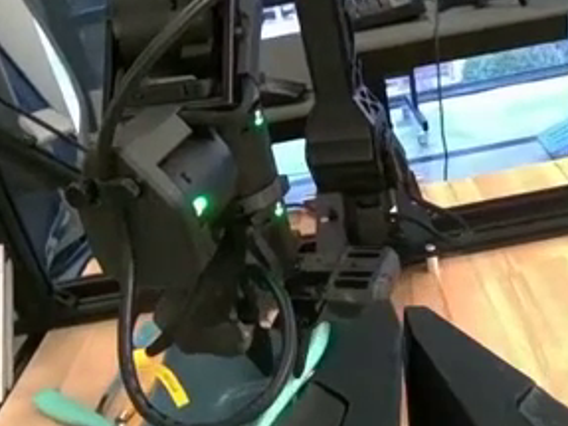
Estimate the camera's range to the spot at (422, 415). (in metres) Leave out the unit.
0.084
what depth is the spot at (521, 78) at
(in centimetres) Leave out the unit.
345.4
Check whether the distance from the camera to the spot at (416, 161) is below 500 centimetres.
Yep.
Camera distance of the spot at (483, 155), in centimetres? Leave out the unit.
279.3
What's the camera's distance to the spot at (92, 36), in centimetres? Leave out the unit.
218.9
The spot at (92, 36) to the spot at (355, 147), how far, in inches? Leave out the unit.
71.8
